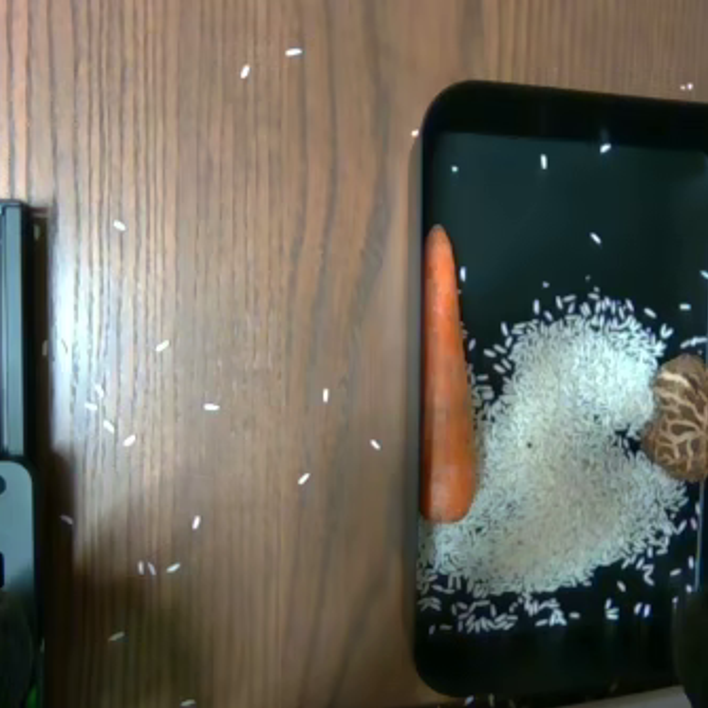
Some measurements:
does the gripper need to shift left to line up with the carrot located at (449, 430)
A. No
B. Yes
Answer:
A
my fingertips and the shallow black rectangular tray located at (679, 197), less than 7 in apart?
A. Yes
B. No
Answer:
B
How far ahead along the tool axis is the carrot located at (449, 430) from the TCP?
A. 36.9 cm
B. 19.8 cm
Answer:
B
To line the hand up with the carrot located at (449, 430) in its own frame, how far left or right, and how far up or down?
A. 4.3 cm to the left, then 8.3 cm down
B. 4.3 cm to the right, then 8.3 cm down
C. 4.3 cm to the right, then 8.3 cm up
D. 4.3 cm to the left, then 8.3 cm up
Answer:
B
